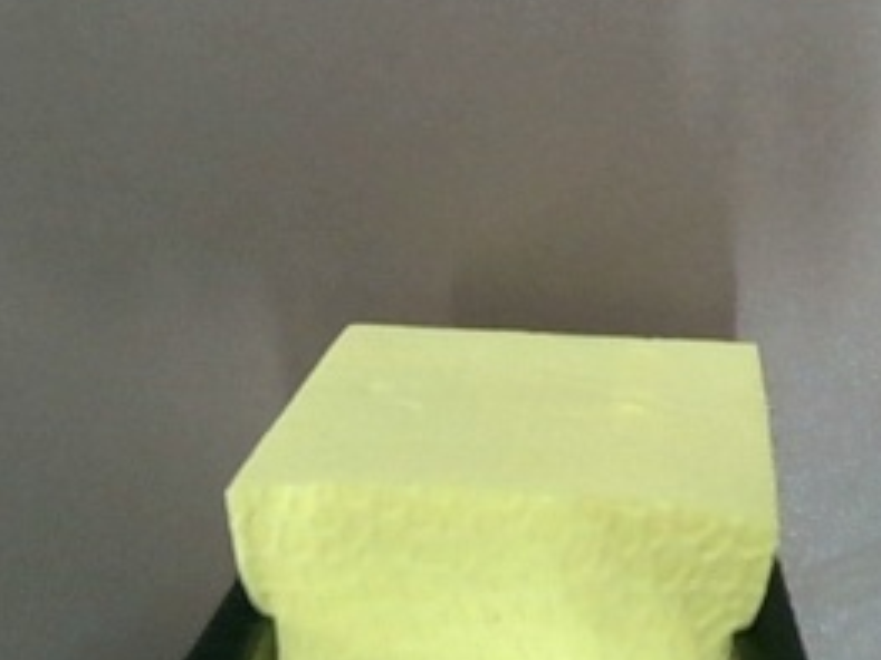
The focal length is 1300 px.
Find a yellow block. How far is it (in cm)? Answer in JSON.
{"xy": [504, 534], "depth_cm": 13.3}
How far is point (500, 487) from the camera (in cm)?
13.4
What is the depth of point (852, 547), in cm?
20.9
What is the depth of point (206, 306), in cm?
20.7
